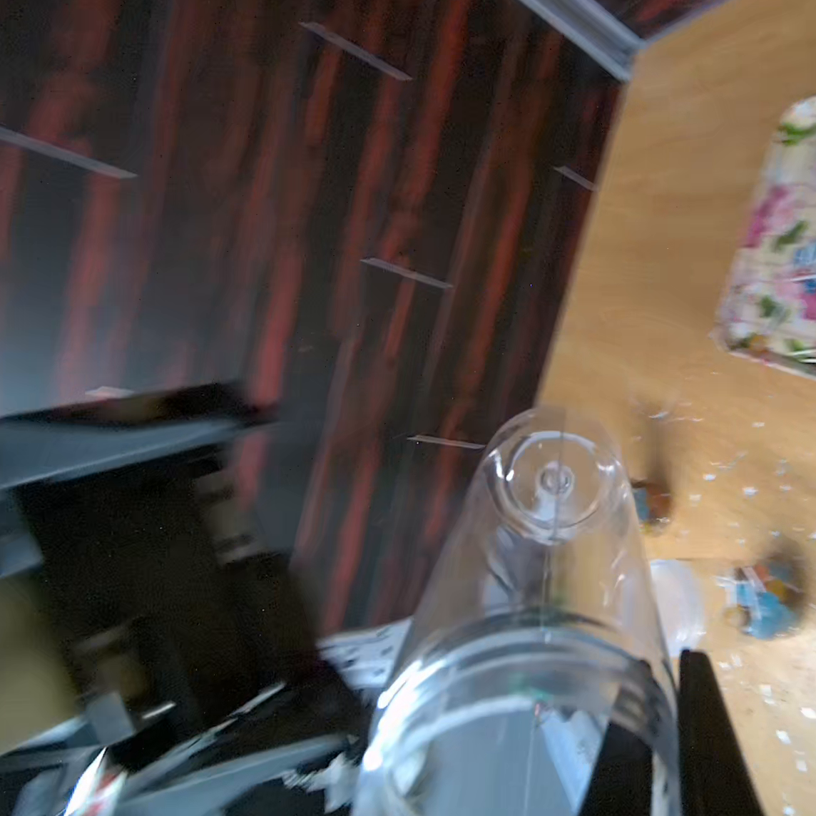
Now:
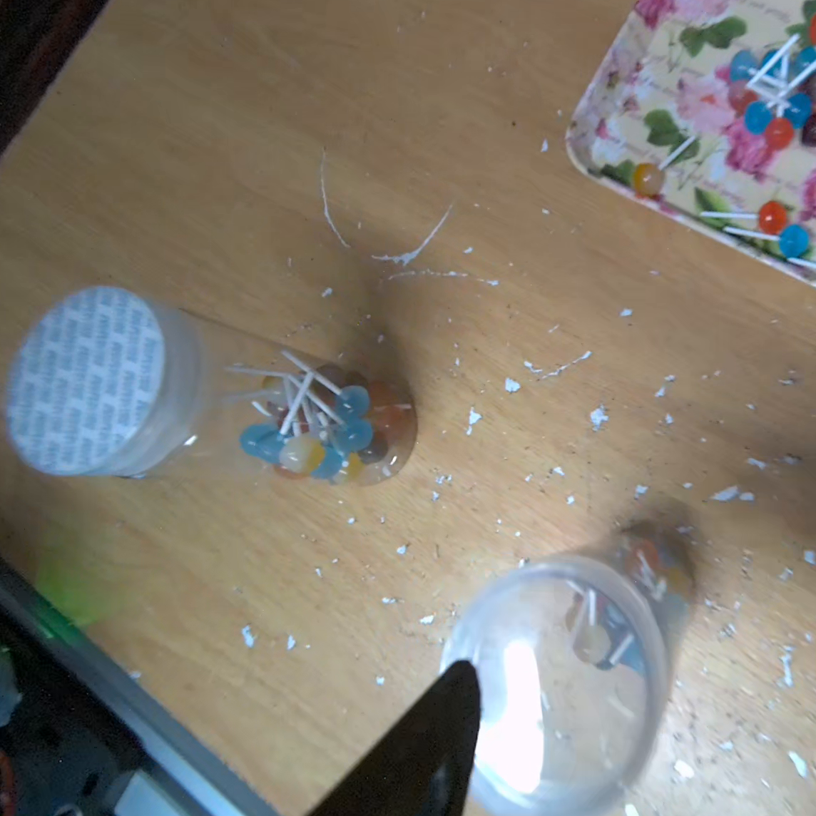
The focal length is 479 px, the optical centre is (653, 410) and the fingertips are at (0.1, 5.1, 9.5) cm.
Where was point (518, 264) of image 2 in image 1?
[707, 407]
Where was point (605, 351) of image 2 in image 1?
[749, 450]
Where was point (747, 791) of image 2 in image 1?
out of view
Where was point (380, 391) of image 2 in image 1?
[655, 488]
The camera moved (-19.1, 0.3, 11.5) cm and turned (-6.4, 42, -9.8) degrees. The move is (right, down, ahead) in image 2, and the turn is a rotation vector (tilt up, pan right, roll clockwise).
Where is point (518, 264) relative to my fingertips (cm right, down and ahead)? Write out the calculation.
In image 1: (707, 407)
Lens distortion: small
With the camera's turn undone = (707, 407) rotated by (6.4, -42, 9.8) degrees = (316, 319)
Parallax in x = 316 - 518 = -202 px
Pixels from centre = 316 - 653 = -337 px
Depth = (focal length * move right - pixels from centre * move ahead) / parallax = (479 * (-19.1) - (-337) * 11.5) / (-202) = (-9148.9 - (-3875.5)) / (-202) = -5273.4 / (-202) = 26.1 cm
Right of the camera ≈ -7.3 cm
Down from the camera ≈ -7.4 cm
Offset = (right, down, depth) - fingertips = (-7.3, -7.4, 26.1) - (0.1, 5.1, 9.5) = (-7.4, -12.5, 16.6) cm
Between the fingers? no
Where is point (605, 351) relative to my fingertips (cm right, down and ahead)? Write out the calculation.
In image 1: (749, 450)
Lens distortion: small
With the camera's turn undone = (749, 450) rotated by (6.4, -42, 9.8) degrees = (366, 379)
Parallax in x = 366 - 605 = -239 px
Pixels from centre = 366 - 653 = -287 px
Depth = (focal length * move right - pixels from centre * move ahead) / parallax = (479 * (-19.1) - (-287) * 11.5) / (-239) = (-9148.9 - (-3300.5)) / (-239) = -5848.4 / (-239) = 24.5 cm
Right of the camera ≈ -2.5 cm
Down from the camera ≈ -2.8 cm
Offset = (right, down, depth) - fingertips = (-2.5, -2.8, 24.5) - (0.1, 5.1, 9.5) = (-2.6, -7.9, 15.0) cm
Between the fingers? no
